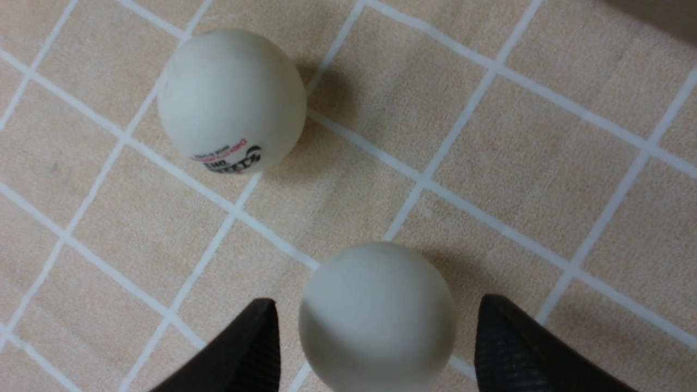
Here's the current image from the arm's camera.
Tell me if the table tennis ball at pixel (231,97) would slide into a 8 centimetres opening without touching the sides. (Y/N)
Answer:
Y
